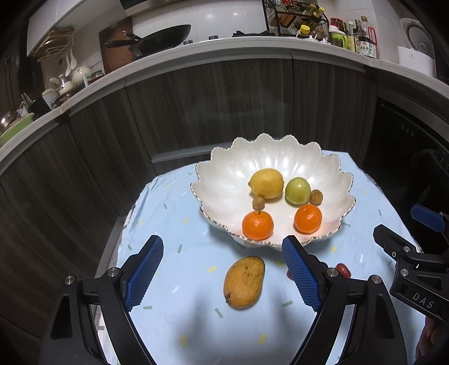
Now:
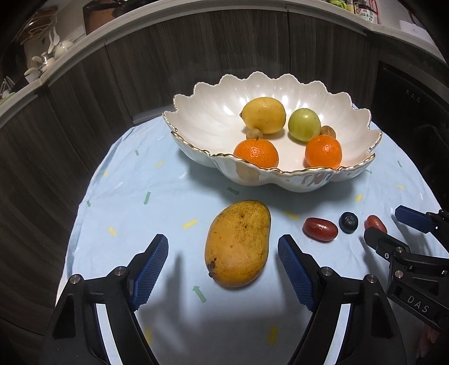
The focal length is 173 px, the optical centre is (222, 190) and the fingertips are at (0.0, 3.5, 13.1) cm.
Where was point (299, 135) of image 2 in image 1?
[293, 200]
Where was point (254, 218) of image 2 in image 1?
[253, 269]
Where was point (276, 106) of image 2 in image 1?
[276, 178]
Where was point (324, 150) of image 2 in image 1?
[307, 219]
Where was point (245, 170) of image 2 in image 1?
[249, 242]
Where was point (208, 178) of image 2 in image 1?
[223, 235]
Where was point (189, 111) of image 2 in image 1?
[209, 177]
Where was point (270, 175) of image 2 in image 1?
[264, 245]
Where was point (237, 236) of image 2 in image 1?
[243, 281]
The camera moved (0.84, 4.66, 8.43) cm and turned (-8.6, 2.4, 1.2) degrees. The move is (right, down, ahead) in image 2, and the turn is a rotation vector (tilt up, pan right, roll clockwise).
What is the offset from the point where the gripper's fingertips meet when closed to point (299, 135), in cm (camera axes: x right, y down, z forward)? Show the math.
Same point in image 1: (293, 200)
Lens distortion: too large to triangulate
Depth by eye ≈ 20.8 cm
Right of the camera ≈ 10.5 cm
Down from the camera ≈ -7.4 cm
Offset = (right, down, depth) - fingertips = (10.5, -7.4, 20.8) - (0.0, 3.5, 13.1) = (10.5, -10.9, 7.7) cm
Is that point where the fingertips would close? no
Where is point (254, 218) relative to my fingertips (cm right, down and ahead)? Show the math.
Same point in image 1: (253, 269)
Lens distortion: too large to triangulate
Depth by eye ≈ 13.1 cm
Right of the camera = (x - centre x) × depth / focal length = (254 - 222) × 13.1 / 173 = 2.4 cm
Down from the camera = (y - centre y) × depth / focal length = (218 - 190) × 13.1 / 173 = 2.1 cm
Offset = (right, down, depth) - fingertips = (2.4, 2.1, 13.1) - (0.0, 3.5, 13.1) = (2.4, -1.4, 0.0) cm
Is that point where the fingertips would close? maybe
